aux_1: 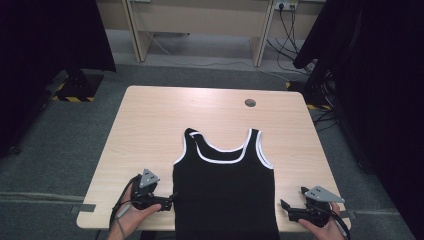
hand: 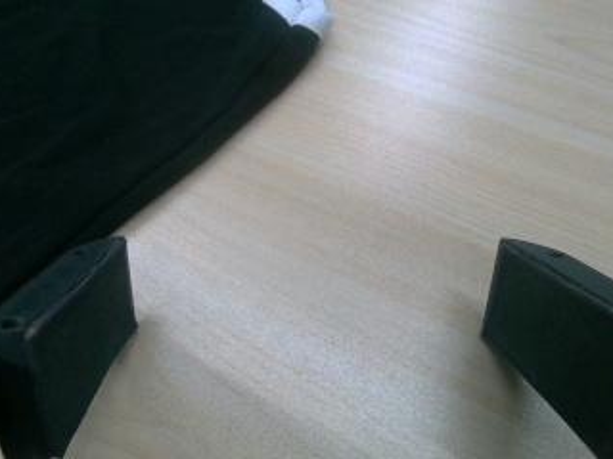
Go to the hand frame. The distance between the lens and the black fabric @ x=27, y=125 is 5.1 in.
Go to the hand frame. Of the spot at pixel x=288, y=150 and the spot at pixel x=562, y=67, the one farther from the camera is the spot at pixel x=562, y=67.
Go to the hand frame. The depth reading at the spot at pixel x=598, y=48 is 7.1 in.
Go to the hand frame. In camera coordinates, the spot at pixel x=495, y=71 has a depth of 6.6 in.
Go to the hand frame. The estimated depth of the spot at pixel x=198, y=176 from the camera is 5.0 in.
